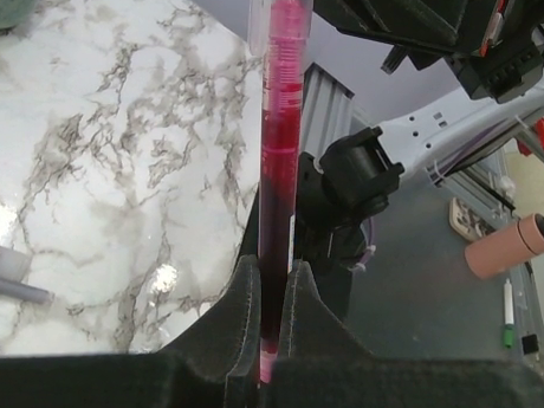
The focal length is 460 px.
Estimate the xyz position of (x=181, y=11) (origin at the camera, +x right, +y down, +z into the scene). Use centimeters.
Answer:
(-12.6, -27.0, 66.0)

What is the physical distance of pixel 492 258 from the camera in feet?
2.45

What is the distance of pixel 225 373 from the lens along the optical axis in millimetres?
63

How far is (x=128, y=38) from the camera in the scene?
1.881 ft

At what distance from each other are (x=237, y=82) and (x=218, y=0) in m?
0.17

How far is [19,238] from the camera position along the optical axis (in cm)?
38.9

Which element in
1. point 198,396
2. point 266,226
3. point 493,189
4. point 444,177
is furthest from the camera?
point 493,189

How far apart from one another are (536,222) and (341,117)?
1.154 ft

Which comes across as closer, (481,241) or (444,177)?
(481,241)

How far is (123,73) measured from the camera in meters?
0.54

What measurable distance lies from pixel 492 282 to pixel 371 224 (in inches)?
11.70

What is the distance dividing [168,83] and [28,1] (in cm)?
16.6

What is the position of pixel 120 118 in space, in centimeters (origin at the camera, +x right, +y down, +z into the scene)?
(-16.2, -9.1, 50.7)

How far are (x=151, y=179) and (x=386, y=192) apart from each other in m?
0.25

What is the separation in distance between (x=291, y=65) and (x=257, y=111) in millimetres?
554

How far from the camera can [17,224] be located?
39.3 centimetres

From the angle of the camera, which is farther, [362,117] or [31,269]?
[362,117]

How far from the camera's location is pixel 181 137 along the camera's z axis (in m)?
0.55

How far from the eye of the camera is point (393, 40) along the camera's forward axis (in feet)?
0.53

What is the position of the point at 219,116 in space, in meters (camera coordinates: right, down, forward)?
(-0.066, -0.111, 0.599)

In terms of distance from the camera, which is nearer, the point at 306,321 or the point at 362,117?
the point at 306,321

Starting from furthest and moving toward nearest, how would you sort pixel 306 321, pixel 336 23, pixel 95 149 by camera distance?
pixel 95 149 → pixel 336 23 → pixel 306 321

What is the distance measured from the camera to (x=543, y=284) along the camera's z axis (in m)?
2.59
